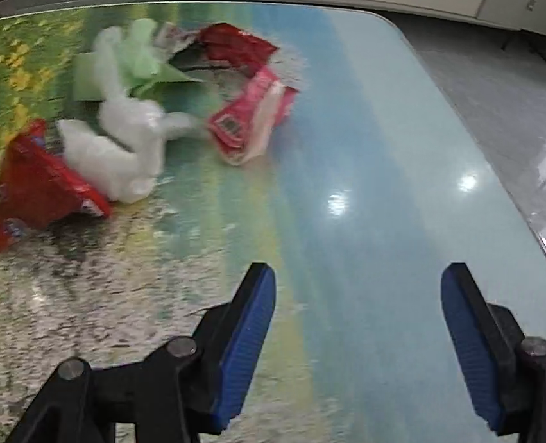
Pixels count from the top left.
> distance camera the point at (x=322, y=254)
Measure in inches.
9.1 inches.
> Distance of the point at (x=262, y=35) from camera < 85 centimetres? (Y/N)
Y.
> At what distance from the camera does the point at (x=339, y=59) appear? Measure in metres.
0.354 metres.
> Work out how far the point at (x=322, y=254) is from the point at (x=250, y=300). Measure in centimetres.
13.4 centimetres.
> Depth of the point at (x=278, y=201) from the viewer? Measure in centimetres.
25.0 centimetres.
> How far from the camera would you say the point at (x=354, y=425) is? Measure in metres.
0.177 metres.
